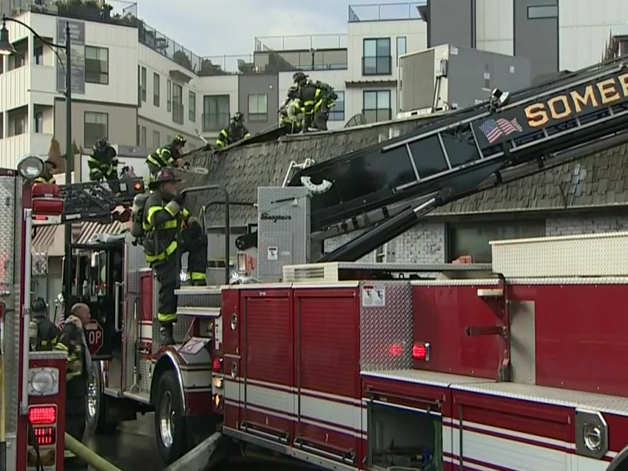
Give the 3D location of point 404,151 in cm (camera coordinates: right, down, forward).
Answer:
(83, -77, 892)

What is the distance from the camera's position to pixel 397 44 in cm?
4794

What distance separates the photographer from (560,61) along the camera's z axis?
28.9 m

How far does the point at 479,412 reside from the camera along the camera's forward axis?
544 cm

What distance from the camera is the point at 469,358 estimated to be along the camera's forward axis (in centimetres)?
610

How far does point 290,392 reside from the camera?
301 inches

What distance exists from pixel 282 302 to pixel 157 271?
10.3 ft

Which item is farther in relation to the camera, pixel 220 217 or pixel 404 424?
pixel 220 217

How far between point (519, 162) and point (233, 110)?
153 feet

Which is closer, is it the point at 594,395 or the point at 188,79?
the point at 594,395

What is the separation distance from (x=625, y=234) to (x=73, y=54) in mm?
41576

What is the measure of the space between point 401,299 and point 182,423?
11.9 feet

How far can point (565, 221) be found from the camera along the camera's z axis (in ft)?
46.0

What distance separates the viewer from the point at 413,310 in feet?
22.0

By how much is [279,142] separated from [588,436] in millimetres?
13986

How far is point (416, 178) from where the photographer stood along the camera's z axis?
8.92m

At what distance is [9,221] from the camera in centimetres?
552

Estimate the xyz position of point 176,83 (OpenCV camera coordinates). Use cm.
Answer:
(-729, -808, 5176)

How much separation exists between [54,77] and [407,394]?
39.9 meters

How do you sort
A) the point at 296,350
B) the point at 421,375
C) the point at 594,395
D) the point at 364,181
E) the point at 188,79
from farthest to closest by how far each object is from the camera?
the point at 188,79
the point at 364,181
the point at 296,350
the point at 421,375
the point at 594,395

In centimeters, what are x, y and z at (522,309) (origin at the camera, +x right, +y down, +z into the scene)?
(120, 43, 560)

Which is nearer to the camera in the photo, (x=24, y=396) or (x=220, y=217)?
(x=24, y=396)

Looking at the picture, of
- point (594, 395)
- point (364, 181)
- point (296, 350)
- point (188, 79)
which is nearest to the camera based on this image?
point (594, 395)
